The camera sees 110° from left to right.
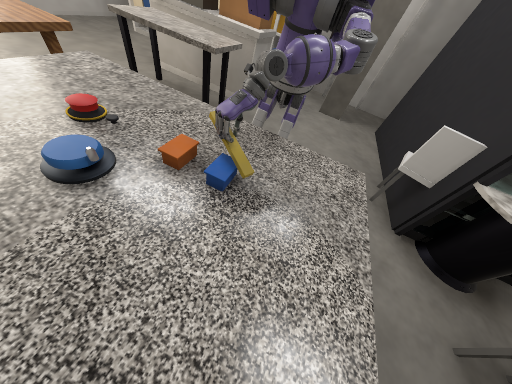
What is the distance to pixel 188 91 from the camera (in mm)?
2649

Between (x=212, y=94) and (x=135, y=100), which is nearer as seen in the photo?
(x=135, y=100)

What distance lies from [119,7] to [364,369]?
10.248 ft

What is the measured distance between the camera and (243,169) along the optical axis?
55.0 centimetres

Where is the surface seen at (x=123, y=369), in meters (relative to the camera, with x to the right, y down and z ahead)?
(-0.210, 0.282, 0.285)

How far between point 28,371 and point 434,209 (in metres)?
2.136

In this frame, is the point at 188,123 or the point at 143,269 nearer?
the point at 143,269

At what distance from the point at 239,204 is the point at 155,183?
0.831ft

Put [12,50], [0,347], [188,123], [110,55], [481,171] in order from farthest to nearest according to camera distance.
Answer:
[110,55]
[12,50]
[481,171]
[188,123]
[0,347]

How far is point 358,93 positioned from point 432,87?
1.867 m

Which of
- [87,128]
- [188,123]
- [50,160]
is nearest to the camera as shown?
[50,160]

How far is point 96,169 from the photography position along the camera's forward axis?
19.43 inches

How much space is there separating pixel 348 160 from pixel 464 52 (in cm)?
155.6

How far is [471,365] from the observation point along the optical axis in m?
1.140

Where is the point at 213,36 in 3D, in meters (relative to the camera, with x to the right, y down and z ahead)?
(-0.469, -1.714, 1.983)

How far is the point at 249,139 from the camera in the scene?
794 mm

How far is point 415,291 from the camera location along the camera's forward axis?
4.552ft

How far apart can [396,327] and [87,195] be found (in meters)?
1.768

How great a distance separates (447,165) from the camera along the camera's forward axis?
142.4 centimetres

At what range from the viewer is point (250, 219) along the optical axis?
1.721 feet

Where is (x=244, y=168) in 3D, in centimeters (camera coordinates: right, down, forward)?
(-3.5, -7.2, 55.2)

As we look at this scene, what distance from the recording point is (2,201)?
40.1cm

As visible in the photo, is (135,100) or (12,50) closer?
(135,100)
